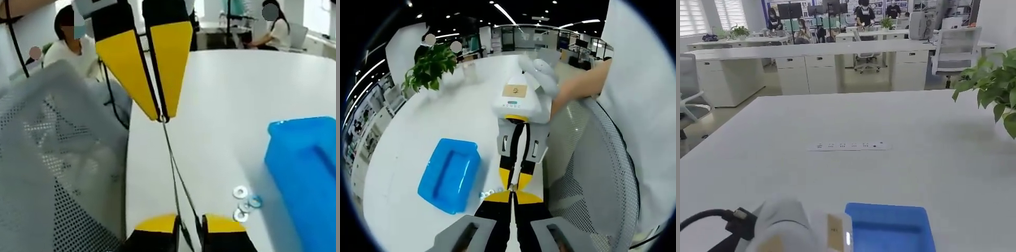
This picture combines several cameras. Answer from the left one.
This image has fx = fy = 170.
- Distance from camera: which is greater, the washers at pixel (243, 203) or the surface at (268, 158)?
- The surface at (268, 158).
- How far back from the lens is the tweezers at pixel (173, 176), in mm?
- 193 millimeters.
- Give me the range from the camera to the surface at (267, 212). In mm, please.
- 134 millimeters.
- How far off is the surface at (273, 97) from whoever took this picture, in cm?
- 30.9 centimeters.
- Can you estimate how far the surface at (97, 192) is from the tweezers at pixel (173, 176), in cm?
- 9.5 centimeters.
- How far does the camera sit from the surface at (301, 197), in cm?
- 10.8 centimeters.
